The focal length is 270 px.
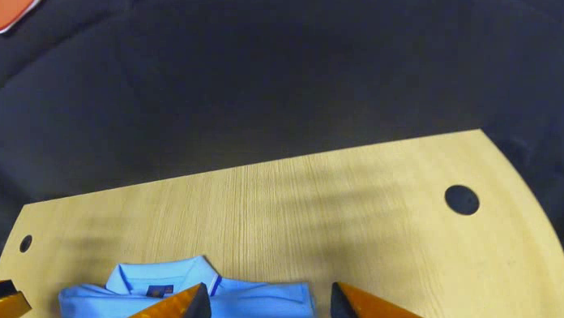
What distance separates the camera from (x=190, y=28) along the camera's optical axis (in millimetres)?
203

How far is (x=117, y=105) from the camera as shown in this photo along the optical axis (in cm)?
26.5

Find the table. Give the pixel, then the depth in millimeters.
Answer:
(393,229), 272 millimeters

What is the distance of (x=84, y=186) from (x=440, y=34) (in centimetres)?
62.1

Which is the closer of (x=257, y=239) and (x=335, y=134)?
(x=257, y=239)

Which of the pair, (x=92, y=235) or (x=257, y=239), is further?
(x=92, y=235)

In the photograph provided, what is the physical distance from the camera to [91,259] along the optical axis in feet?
0.965

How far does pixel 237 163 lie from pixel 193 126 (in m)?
0.107

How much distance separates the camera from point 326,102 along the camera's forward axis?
30.4cm

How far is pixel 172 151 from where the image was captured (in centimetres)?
35.3

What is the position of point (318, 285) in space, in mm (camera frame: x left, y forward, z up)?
(-40, 237, -146)

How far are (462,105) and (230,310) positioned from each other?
426 millimetres

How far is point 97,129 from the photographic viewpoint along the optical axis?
0.291 meters

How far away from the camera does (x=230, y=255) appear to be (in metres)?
0.284

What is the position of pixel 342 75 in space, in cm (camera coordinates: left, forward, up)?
(-6.7, 26.8, 10.4)

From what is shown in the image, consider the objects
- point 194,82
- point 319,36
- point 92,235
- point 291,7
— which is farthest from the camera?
point 92,235

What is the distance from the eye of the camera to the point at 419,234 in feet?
0.845

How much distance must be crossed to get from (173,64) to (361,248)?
29.8cm
